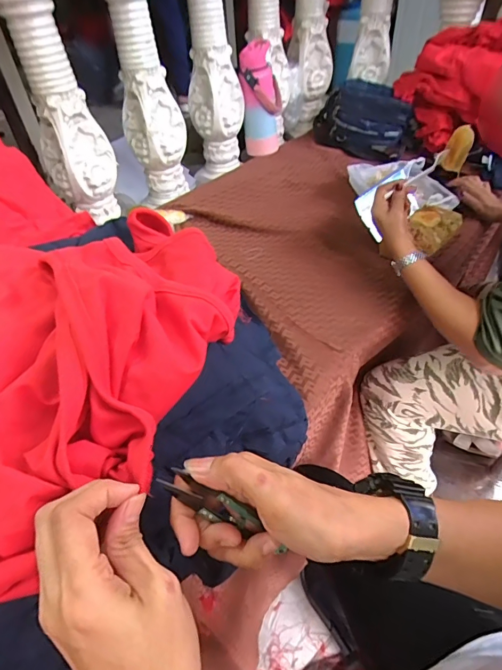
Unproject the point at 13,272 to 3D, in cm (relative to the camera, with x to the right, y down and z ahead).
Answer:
(-23.0, -6.0, 39.5)

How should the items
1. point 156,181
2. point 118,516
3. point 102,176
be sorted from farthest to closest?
point 156,181
point 102,176
point 118,516

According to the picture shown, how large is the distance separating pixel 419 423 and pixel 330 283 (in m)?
0.331

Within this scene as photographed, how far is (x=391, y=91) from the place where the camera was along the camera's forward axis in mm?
1098

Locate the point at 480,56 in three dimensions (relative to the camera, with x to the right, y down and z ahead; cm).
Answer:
(57.5, -69.6, 101.8)

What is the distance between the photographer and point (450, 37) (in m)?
1.129

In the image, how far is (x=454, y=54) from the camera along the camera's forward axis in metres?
1.047

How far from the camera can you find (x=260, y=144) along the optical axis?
116.1cm

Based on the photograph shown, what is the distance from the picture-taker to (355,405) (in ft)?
2.890

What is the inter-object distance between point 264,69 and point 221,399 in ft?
3.199

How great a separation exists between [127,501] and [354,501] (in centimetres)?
13.8

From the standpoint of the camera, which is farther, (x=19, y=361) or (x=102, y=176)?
(x=102, y=176)

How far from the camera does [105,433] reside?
27.8 cm

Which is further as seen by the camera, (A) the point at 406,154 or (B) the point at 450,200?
(A) the point at 406,154

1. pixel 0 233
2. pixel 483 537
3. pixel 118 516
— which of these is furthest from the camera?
pixel 0 233

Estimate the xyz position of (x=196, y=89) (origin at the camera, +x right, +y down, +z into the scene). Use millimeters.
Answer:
(-138, -621, 1033)

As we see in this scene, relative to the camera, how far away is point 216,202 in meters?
1.011

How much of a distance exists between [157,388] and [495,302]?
52.9cm

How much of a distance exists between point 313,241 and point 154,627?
30.89 inches

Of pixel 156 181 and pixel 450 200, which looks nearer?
pixel 450 200

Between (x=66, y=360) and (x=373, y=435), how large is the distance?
761 millimetres

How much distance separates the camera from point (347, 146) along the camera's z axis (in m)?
1.130

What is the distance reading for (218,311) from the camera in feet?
1.145
